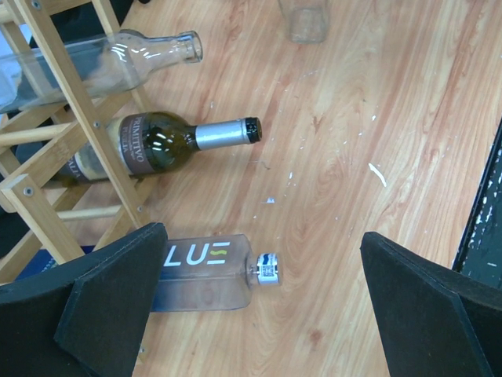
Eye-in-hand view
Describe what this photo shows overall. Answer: A light wood-grain surface is seen from above, with a wooden rack at the left and several bottles lying in or beside it. Two dark gripper fingers reach in from the lower part of the frame. A clear glass object is partly visible at the top edge.
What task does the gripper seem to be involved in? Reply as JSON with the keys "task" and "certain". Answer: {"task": "handling bottles at a wooden rack", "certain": false}
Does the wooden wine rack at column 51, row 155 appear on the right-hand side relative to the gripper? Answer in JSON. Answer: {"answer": false}
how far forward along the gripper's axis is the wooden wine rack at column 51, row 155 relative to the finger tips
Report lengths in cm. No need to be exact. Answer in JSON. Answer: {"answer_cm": 12}
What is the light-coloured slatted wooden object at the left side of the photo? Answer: It looks like a wooden rack for holding bottles.
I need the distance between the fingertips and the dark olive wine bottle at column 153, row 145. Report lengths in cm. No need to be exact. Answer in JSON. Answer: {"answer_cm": 26}
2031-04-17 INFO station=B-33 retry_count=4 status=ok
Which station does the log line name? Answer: The log line names station B-33.
